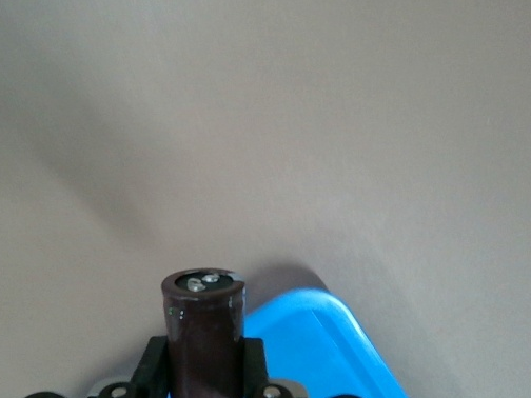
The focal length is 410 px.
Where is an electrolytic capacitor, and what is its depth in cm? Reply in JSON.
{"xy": [204, 359], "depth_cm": 13.8}
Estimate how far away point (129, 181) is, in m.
0.28
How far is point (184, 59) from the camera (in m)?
0.27
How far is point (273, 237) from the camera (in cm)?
29.8
